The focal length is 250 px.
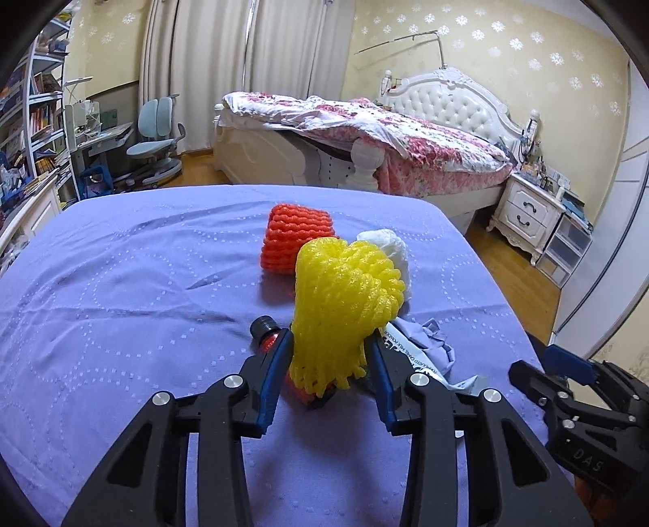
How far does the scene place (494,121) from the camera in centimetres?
157.4

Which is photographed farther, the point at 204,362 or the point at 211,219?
the point at 211,219

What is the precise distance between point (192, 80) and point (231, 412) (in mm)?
2891

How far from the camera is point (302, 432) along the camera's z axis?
12.7cm

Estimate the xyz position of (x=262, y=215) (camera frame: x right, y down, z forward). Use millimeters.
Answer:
(-82, -74, 306)

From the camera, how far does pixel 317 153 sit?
2.777 ft

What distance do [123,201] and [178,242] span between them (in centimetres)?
21.5

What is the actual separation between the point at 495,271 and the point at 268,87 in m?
2.87

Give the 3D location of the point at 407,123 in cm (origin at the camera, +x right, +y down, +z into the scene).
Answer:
(50.9, -92.9, 129.4)

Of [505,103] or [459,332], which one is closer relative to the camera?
[459,332]

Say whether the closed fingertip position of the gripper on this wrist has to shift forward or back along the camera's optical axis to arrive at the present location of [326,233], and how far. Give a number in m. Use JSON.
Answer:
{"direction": "forward", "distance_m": 0.080}

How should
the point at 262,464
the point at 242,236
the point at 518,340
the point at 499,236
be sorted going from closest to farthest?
the point at 262,464
the point at 518,340
the point at 242,236
the point at 499,236

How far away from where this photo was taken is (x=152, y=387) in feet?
0.42

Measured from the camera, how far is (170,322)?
16.9 centimetres

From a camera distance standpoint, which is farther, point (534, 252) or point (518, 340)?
point (534, 252)

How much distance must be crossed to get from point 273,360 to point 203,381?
9.0 cm

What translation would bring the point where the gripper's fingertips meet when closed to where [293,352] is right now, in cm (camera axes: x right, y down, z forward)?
(-1.5, 0.3, -1.8)

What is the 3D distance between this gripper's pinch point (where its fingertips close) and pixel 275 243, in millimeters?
95

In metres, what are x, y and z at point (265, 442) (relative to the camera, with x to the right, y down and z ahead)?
(-0.036, 0.100, 0.119)

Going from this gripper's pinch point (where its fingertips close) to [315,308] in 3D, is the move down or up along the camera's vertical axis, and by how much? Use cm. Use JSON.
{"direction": "up", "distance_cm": 2.0}

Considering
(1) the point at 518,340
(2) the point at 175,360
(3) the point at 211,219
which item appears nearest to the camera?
(2) the point at 175,360

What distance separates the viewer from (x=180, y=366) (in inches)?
5.71

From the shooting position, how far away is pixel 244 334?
0.17m

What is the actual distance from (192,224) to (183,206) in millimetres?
60

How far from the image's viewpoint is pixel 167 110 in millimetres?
1496

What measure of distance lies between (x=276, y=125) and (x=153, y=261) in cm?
89.1

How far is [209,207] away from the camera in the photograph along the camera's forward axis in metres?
0.31
